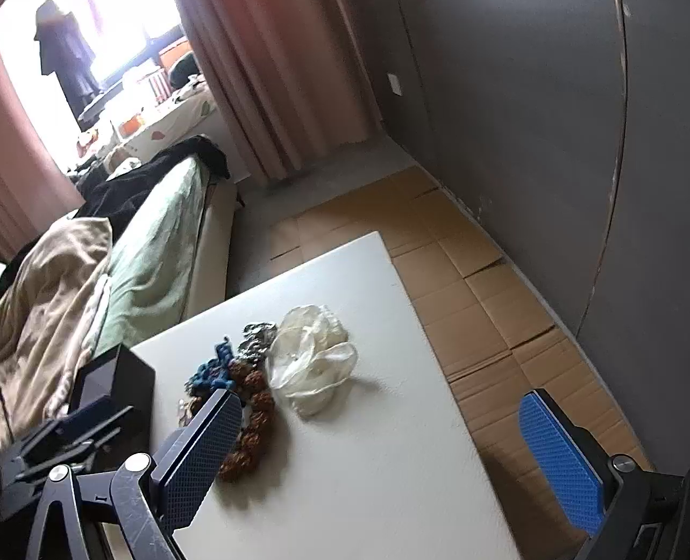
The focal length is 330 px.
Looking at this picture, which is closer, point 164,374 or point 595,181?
point 164,374

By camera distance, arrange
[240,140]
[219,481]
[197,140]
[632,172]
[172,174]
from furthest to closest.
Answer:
1. [240,140]
2. [197,140]
3. [172,174]
4. [632,172]
5. [219,481]

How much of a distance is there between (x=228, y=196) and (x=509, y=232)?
1.17 meters

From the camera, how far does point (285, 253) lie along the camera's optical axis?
1.21 meters

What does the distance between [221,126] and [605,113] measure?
1592mm

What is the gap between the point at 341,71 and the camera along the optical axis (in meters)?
1.29

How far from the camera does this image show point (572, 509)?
53mm

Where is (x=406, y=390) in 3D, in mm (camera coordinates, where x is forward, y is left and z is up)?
(217, -42, -77)

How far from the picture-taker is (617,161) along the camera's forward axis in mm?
313

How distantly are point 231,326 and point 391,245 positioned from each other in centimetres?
75.1

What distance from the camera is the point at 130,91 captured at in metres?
1.58

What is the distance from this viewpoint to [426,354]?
0.23 m

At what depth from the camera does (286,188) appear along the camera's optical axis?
160.0 cm

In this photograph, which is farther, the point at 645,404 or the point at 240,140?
the point at 240,140

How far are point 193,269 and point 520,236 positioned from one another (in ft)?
2.77

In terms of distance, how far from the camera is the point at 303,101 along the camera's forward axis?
1383 millimetres

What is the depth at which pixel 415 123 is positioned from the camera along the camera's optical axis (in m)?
1.12

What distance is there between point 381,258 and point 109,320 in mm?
520

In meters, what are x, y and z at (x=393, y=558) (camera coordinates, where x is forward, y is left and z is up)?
(0.142, -0.024, -0.163)

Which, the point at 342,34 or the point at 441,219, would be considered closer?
the point at 441,219

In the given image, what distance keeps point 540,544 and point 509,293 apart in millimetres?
583

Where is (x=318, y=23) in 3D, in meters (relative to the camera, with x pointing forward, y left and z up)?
(1.127, 0.149, 1.119)

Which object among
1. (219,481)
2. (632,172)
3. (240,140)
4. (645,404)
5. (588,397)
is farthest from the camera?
(240,140)
